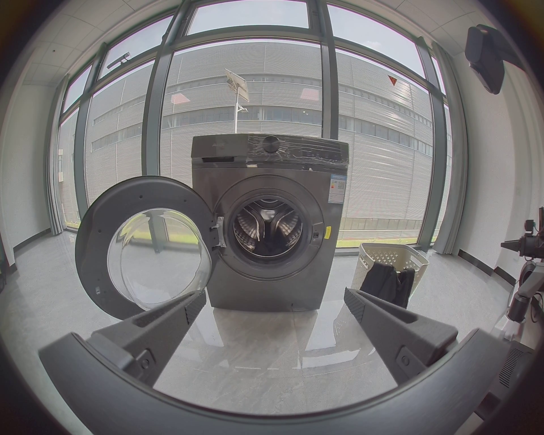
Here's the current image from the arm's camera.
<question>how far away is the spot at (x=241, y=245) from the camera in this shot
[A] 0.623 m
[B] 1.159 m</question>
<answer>A</answer>
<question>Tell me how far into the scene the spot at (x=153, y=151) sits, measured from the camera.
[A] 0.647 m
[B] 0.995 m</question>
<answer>B</answer>
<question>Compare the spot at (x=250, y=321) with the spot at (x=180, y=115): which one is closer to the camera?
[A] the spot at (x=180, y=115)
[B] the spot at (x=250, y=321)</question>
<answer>B</answer>
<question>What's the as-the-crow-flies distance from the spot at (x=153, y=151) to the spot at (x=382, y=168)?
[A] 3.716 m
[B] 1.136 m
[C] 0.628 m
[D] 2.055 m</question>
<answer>D</answer>
